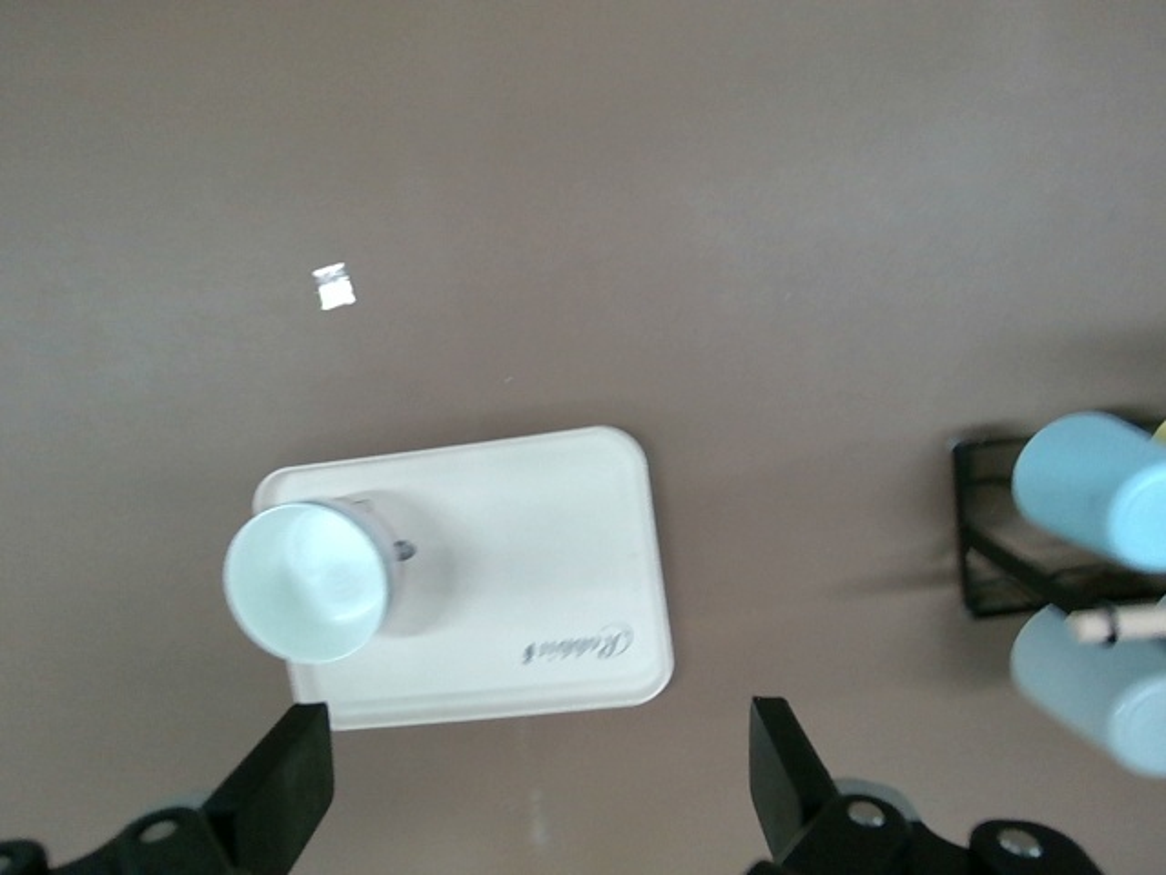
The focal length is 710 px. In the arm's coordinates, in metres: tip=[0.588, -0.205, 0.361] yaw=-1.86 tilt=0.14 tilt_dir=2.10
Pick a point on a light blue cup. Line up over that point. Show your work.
Light blue cup: at (1090, 473)
Going straight down, the gripper lands at: (621, 438)
Gap right in the picture ≈ 0.259 m
Gap up in the picture ≈ 0.003 m
Picture right, in the arm's axes = (cos(yaw), sin(yaw)) = (cos(-1.86), sin(-1.86)) = (-0.285, -0.958)
Picture up, in the arm's axes = (-sin(yaw), cos(yaw)) = (0.958, -0.285)
Move = gap right * picture right + gap up * picture up = 0.259 * (-0.285, -0.958) + 0.003 * (0.958, -0.285) = (-0.071, -0.249) m
New position = tip + move = (0.588, -0.205) + (-0.071, -0.249) = (0.517, -0.454) m
Distance to move = sqrt((-0.071)^2 + (-0.249)^2) = 0.259 m
Lined up to begin with (within 0.02 m)? 0.259 >= 0.02, so no
